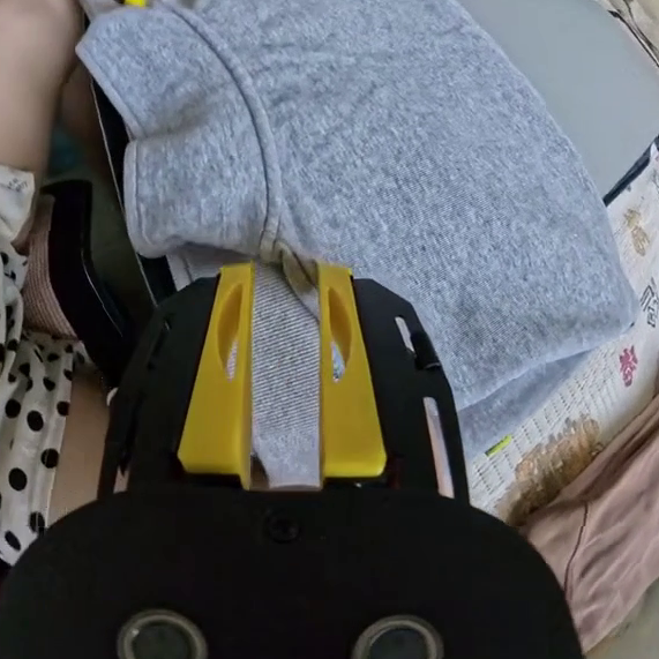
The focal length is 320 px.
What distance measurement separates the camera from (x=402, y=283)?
0.25 metres

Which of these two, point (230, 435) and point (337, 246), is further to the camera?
point (337, 246)

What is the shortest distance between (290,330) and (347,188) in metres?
0.12

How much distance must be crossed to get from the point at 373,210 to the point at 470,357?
147 mm

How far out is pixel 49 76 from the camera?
215 millimetres

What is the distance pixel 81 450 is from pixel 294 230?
0.925 feet

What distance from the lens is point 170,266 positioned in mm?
204

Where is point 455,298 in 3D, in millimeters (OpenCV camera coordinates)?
(106, -24, 265)

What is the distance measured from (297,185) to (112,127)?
0.574 feet

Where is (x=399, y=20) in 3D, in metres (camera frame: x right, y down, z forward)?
(0.100, -0.354, 0.271)

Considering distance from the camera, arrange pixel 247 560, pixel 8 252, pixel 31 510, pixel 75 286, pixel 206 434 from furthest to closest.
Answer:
pixel 75 286 > pixel 8 252 > pixel 31 510 > pixel 206 434 > pixel 247 560

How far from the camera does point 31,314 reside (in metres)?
0.34

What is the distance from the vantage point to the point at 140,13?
0.17 meters

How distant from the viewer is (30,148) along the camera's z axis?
25.0 cm

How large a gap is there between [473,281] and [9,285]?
0.48m

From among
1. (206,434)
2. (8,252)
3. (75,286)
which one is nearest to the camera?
(206,434)

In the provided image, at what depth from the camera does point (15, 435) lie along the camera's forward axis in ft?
0.62

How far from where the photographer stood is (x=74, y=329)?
362 millimetres

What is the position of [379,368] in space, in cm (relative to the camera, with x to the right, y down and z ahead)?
(1.3, 1.0, 8.5)

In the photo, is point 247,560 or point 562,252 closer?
point 247,560

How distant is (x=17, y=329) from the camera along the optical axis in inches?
9.91

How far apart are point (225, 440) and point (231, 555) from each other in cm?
2.6

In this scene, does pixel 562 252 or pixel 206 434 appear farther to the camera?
pixel 562 252
